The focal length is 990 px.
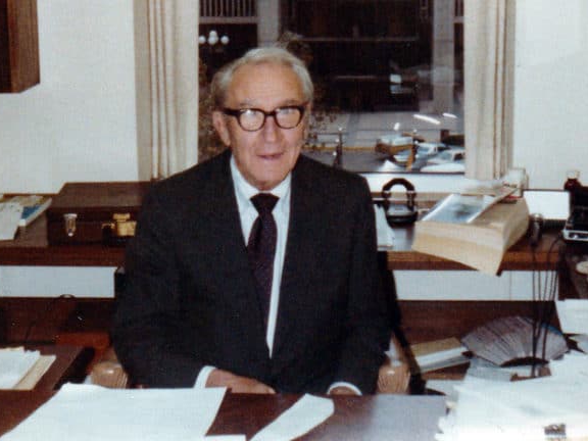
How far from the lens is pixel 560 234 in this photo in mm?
3066

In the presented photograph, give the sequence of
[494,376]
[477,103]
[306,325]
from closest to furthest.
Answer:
[306,325], [494,376], [477,103]

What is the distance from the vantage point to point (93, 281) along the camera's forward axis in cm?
382

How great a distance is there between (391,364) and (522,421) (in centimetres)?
71

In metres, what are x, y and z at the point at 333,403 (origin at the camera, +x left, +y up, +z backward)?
(-0.06, -0.30, -1.61)

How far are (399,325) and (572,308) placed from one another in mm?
1189

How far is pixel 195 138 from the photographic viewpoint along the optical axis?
11.9ft

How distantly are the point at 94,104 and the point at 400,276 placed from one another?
1.31 metres

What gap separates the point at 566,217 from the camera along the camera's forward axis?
10.4ft

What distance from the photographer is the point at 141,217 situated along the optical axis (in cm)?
223

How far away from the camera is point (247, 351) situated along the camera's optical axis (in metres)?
2.15

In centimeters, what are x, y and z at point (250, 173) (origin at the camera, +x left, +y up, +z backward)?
(10, 10, -218)

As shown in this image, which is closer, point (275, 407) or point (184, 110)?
point (275, 407)

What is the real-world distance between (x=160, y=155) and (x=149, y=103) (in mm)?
195

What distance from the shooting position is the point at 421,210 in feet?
11.2

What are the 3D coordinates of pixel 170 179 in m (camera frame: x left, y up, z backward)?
(0.28, 0.09, -2.27)

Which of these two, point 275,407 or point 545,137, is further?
point 545,137

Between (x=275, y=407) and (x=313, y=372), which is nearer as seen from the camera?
(x=275, y=407)

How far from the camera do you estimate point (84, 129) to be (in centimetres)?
364

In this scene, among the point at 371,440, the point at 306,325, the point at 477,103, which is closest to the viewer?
the point at 371,440

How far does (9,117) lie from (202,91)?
2.36 feet

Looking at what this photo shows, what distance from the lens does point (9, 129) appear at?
3.66m

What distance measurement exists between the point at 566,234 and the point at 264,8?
1.51 m
